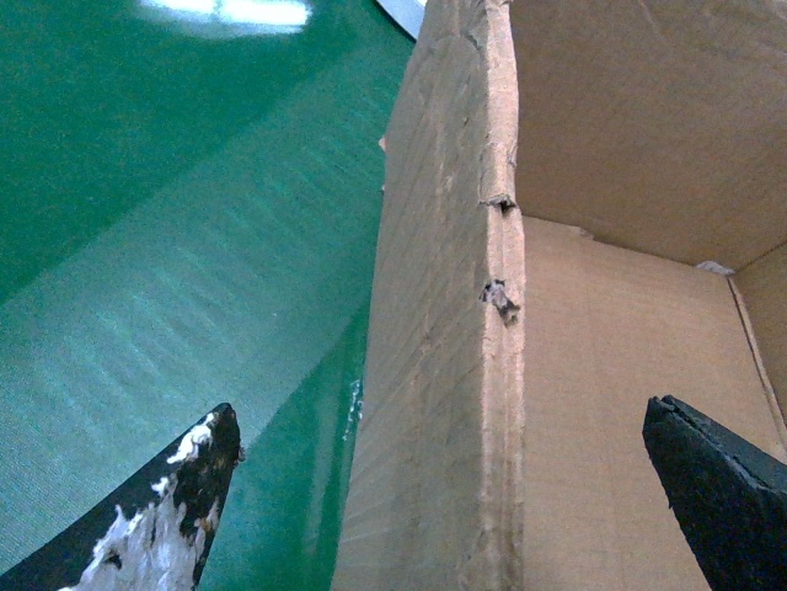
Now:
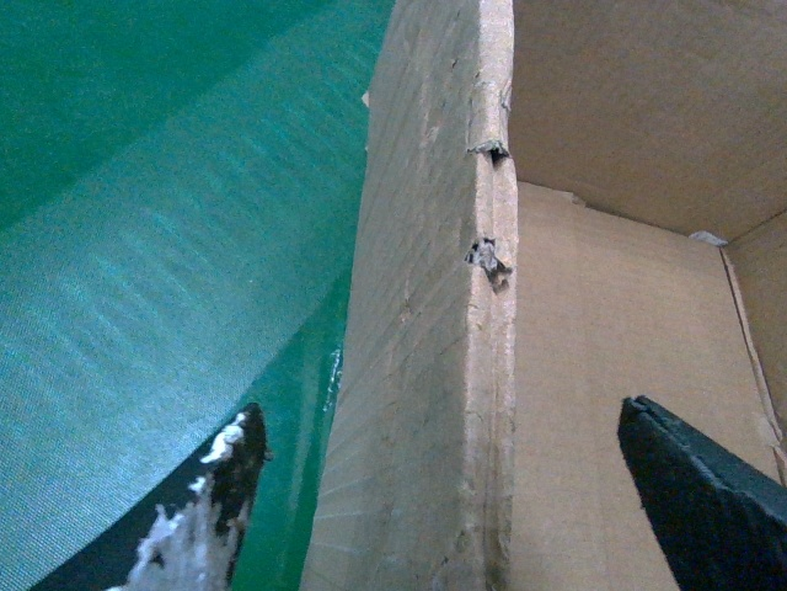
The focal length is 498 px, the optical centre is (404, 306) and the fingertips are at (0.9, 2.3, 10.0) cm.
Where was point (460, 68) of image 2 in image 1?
[471, 127]
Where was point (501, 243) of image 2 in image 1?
[510, 283]
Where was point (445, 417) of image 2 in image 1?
[465, 436]
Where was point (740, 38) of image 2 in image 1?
[733, 83]
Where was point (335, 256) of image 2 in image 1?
[353, 290]
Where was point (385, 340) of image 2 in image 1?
[407, 369]
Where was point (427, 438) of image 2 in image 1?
[449, 456]
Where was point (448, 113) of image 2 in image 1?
[461, 166]
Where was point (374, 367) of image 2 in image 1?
[397, 395]
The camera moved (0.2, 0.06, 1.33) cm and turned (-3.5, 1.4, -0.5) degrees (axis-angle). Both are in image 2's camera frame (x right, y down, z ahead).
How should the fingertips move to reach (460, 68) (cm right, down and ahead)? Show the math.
Same point in image 1: (471, 127)
Lens distortion: small
Corrected for the turn = (471, 127) rotated by (3.5, -1.4, 0.5) degrees = (462, 93)
Parallax in y = 93 - 68 = 25 px
Pixels from centre = 93 - 306 = -213 px
Depth = (focal length × move down - pixels from centre × move ahead) / parallax = (498 × 0.06 - (-213) × 1.33) / 25 = (29.88 - (-283.29)) / 25 = 313.17 / 25 = 12.5 cm
Right of the camera = (x - centre x) × depth / focal length = (460 - 404) × 12.5 / 498 = 1.4 cm
Down from the camera = (y - centre y) × depth / focal length = (68 - 306) × 12.5 / 498 = -6.0 cm
Offset = (right, down, depth) - fingertips = (1.4, -6.0, 12.5) - (0.9, 2.3, 10.0) = (0.5, -8.3, 2.5) cm
Between the fingers? no
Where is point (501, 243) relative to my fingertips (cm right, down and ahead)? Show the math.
Same point in image 1: (510, 283)
Lens distortion: small, but the point shifts too little to triangulate reliably
Depth ≈ 8.6 cm
Right of the camera = (x - centre x) × depth / focal length = (501 - 404) × 8.6 / 498 = 1.7 cm
Down from the camera = (y - centre y) × depth / focal length = (243 - 306) × 8.6 / 498 = -1.1 cm
Offset = (right, down, depth) - fingertips = (1.7, -1.1, 8.6) - (0.9, 2.3, 10.0) = (0.8, -3.4, -1.4) cm
Between the fingers? no
